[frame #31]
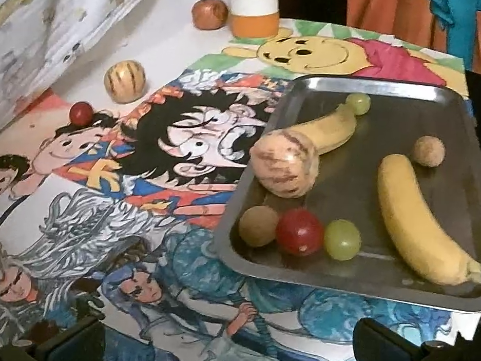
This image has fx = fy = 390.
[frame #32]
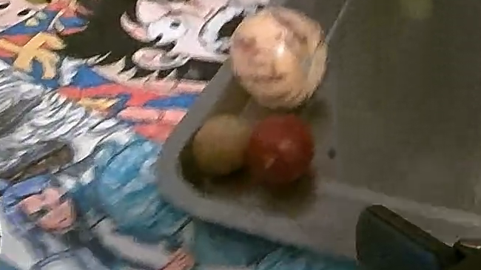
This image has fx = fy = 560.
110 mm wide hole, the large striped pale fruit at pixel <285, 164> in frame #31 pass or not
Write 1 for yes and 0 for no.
1

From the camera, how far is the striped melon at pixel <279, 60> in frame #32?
274 mm.

